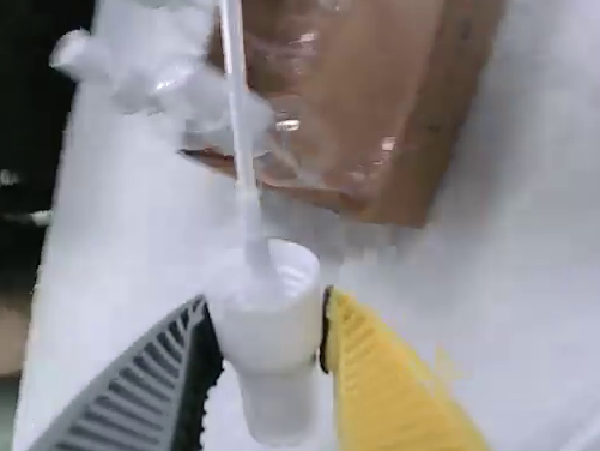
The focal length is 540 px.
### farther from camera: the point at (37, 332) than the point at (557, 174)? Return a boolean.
True

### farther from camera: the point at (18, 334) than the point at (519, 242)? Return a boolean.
True

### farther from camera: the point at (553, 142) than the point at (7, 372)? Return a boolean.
False

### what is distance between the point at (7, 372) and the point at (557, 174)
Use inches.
48.3 in.

